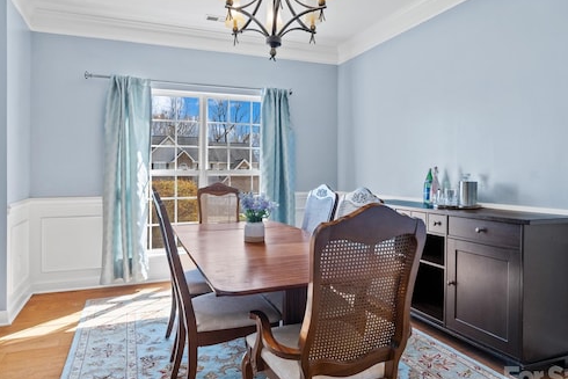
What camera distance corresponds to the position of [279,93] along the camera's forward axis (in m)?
4.25

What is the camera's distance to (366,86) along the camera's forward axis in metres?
4.23

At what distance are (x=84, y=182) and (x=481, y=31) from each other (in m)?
3.76

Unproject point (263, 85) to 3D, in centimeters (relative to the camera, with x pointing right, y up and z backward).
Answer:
(-25, 123, -427)

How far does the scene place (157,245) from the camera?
156 inches

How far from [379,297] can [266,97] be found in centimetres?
329

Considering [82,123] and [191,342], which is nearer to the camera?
[191,342]

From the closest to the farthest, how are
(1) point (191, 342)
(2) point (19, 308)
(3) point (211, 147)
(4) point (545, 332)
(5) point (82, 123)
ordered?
(1) point (191, 342)
(4) point (545, 332)
(2) point (19, 308)
(5) point (82, 123)
(3) point (211, 147)

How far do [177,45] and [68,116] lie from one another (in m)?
1.35

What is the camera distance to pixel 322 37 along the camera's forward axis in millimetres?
4240

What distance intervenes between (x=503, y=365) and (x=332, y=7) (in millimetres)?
3139

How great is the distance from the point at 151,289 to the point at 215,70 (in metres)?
2.46

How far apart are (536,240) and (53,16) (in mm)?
4271

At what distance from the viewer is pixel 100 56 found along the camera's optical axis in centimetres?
352

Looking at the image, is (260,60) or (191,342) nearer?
(191,342)

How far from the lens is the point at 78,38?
343cm

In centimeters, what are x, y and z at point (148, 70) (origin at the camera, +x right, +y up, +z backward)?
(-144, 126, -372)

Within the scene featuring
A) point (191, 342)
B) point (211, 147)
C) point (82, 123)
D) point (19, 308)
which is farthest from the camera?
point (211, 147)

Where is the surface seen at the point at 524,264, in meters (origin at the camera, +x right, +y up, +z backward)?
(1.34, -0.42, -2.17)

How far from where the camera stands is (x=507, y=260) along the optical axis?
225 cm

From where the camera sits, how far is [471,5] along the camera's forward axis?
9.92 ft

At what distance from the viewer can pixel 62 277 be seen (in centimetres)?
342

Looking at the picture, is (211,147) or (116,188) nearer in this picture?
(116,188)
